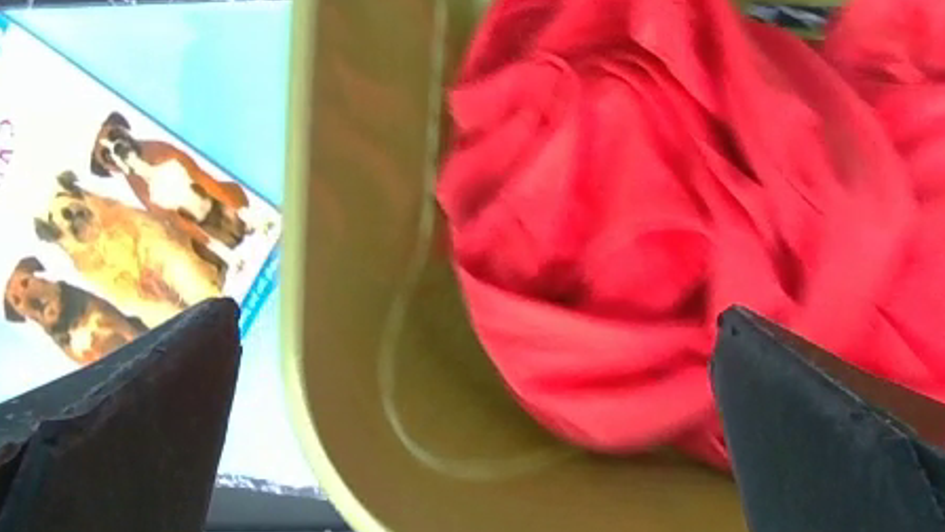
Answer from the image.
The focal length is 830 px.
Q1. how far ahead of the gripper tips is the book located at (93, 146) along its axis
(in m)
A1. 0.237 meters

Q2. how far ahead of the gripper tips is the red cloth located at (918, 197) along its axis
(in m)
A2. 0.115 meters

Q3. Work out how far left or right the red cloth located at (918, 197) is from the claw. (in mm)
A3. right 161 millimeters

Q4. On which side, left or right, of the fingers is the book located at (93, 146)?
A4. left

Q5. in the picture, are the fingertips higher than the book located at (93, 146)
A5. no

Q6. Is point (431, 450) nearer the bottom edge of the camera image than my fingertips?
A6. yes

